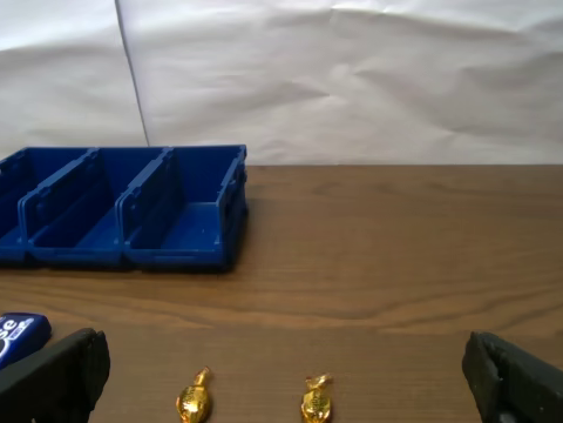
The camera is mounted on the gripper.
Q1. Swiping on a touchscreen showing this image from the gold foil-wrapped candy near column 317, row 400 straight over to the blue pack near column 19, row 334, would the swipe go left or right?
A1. left

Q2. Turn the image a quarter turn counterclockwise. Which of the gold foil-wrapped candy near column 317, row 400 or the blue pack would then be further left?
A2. the blue pack

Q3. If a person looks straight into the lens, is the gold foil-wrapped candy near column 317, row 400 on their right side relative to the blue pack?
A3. no

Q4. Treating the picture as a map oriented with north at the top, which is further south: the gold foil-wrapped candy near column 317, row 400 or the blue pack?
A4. the gold foil-wrapped candy

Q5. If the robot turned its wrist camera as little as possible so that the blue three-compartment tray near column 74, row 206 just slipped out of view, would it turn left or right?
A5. right

